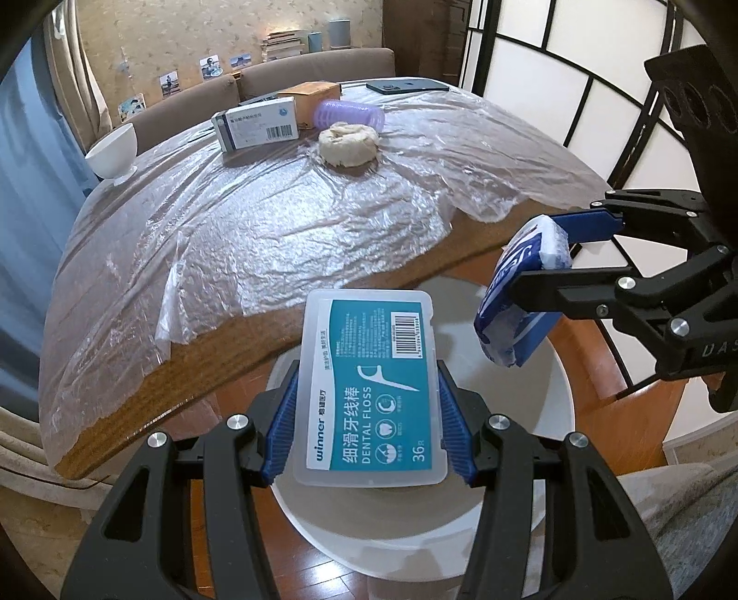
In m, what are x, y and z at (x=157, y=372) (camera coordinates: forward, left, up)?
(0.124, 0.115, -0.039)

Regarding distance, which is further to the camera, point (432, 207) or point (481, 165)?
point (481, 165)

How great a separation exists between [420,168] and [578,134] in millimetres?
956

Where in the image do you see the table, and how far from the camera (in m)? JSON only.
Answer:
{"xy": [222, 351], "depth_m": 0.133}

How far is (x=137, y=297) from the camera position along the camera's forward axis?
5.88 inches

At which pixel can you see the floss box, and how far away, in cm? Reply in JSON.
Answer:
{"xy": [369, 388], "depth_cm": 9.1}

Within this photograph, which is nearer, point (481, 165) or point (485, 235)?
point (485, 235)

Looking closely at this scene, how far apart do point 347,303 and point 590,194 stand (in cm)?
29.5

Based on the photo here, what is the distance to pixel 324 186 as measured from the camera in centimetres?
20.4

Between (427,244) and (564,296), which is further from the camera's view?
(427,244)

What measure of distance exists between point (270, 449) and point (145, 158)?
437mm

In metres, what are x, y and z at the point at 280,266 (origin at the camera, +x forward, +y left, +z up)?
(0.162, 0.050, 0.021)

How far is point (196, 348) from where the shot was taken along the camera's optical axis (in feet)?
0.437

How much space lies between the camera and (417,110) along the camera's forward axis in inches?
11.78

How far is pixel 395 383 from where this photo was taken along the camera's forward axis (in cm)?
9.3

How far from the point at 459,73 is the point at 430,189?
1876 millimetres

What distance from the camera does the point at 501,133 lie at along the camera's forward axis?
0.905ft

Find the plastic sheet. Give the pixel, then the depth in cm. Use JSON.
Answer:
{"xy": [258, 222], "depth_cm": 18.4}

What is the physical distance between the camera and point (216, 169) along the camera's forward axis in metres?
0.230

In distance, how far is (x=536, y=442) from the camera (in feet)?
0.216
